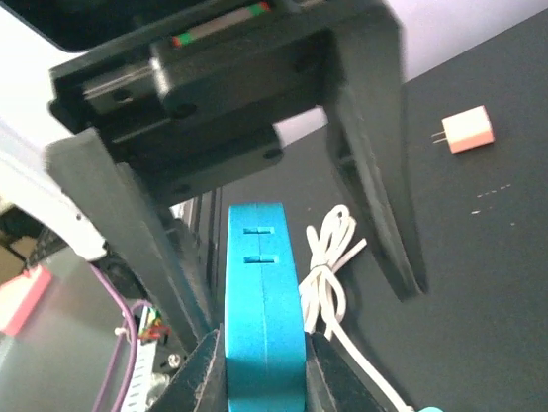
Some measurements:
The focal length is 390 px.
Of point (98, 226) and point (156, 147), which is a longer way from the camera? point (156, 147)
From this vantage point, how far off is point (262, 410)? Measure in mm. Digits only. 79
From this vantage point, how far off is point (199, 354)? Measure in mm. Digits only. 76
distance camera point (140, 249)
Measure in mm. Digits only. 108
